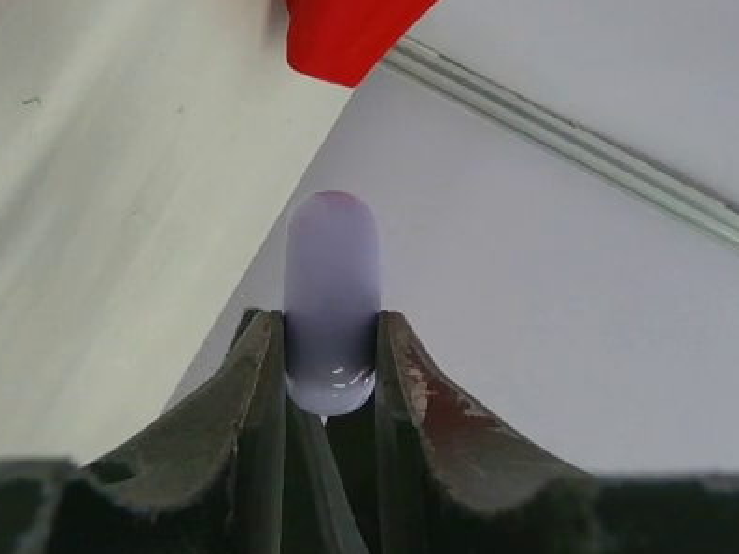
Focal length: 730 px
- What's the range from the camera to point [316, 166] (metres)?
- about 0.819 m
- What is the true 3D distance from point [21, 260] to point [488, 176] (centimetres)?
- about 63.1 cm
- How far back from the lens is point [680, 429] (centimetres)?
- about 79.9 cm
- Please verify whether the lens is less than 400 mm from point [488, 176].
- no
